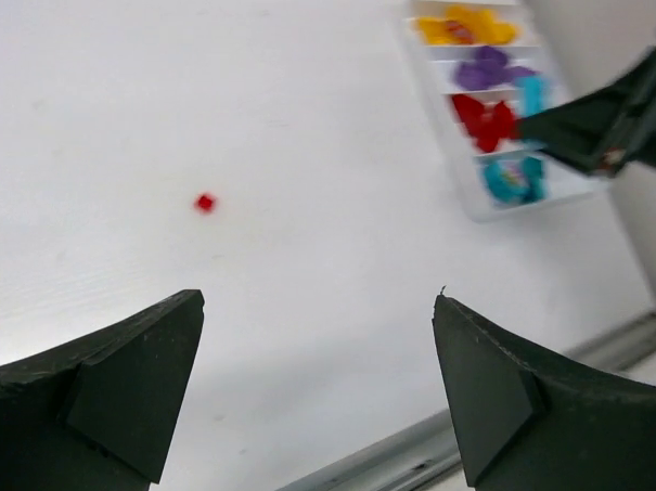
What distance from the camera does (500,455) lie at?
0.087 meters

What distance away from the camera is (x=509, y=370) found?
3.29 inches

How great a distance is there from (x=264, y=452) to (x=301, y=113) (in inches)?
15.52

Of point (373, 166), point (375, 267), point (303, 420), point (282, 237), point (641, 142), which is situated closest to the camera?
point (641, 142)

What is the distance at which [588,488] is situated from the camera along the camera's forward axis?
0.062 metres

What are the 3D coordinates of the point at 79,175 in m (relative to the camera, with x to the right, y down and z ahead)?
(-0.246, -0.070, 0.424)

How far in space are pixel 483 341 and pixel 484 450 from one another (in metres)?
0.025

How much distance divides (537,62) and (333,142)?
455 millimetres

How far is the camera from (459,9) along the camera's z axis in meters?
0.675

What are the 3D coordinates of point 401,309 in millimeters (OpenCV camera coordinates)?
(89, 77, 511)

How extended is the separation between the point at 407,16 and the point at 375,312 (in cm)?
46.7

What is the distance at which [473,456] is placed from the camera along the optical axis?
0.104m

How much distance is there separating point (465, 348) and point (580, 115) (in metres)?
0.336

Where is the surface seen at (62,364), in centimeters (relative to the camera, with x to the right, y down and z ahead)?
(-5.1, 2.3, 8.1)

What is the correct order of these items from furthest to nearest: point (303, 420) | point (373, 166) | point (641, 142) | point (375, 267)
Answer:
point (373, 166) > point (375, 267) > point (303, 420) > point (641, 142)

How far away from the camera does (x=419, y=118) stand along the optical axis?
0.616m

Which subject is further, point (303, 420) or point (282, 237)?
point (282, 237)

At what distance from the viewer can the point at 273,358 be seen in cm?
44.0

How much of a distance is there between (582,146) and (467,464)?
0.341m

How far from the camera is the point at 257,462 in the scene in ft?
1.328

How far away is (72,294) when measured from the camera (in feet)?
1.280

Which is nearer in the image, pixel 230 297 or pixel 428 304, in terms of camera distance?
pixel 230 297

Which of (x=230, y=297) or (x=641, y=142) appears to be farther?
(x=230, y=297)
